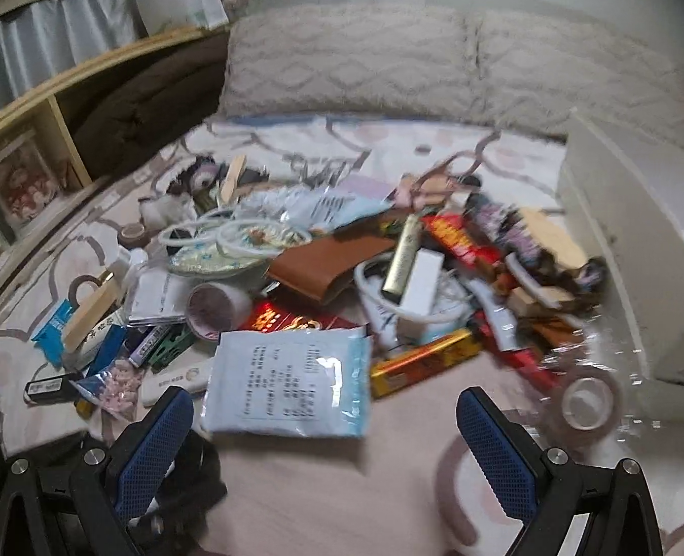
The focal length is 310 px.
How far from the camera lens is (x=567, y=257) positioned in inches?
8.44

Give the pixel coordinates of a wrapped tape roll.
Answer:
[587, 402]

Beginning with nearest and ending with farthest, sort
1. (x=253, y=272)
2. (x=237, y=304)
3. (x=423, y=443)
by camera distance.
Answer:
(x=423, y=443), (x=237, y=304), (x=253, y=272)

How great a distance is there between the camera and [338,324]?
0.20 m

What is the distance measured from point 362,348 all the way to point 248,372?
66 millimetres

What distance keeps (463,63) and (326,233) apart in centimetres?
62.6

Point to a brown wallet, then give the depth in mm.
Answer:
(324, 265), 206 mm

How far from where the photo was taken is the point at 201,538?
0.11 metres

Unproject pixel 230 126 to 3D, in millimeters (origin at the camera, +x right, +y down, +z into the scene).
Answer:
(-221, -313, 558)

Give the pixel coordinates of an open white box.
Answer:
(628, 235)

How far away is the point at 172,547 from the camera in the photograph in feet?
0.30

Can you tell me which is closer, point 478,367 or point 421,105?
point 478,367

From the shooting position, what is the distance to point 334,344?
172 millimetres

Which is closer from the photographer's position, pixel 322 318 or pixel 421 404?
pixel 421 404

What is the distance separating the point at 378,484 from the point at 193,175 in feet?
1.44

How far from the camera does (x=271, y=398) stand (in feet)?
0.50

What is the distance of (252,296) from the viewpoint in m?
0.22

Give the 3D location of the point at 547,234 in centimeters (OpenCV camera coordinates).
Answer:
(18.4, -4.2, 23.5)

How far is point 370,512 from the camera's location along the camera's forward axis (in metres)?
0.12

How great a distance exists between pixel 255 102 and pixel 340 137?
34.4 centimetres

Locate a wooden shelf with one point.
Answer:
(68, 140)
